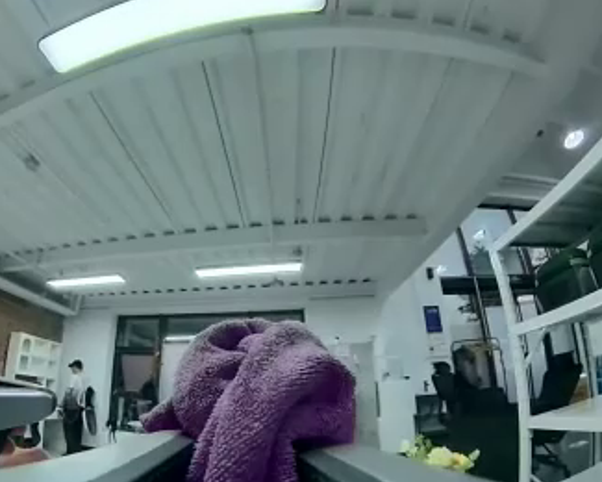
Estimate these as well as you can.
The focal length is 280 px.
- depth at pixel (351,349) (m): 3.92
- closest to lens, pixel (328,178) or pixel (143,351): pixel (328,178)
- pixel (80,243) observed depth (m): 2.82
